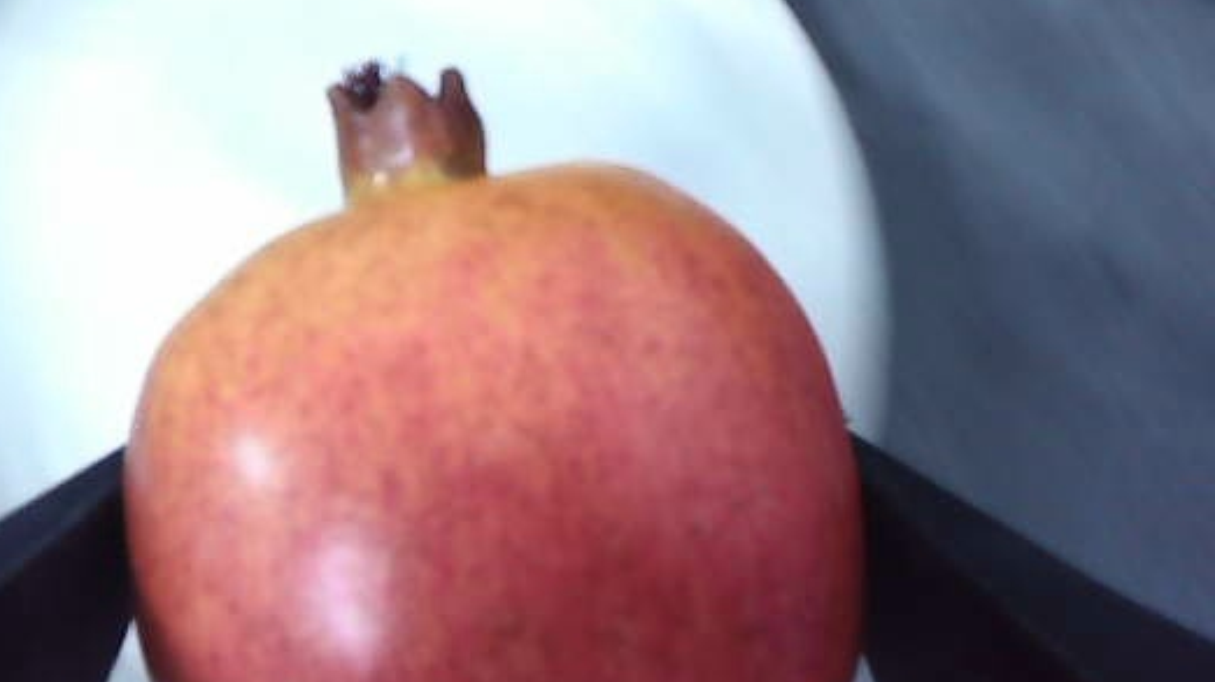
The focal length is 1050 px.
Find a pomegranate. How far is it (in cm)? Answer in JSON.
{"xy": [494, 478], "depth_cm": 8.2}
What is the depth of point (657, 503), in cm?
8.4
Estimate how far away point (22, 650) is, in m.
0.093
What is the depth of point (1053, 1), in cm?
20.6
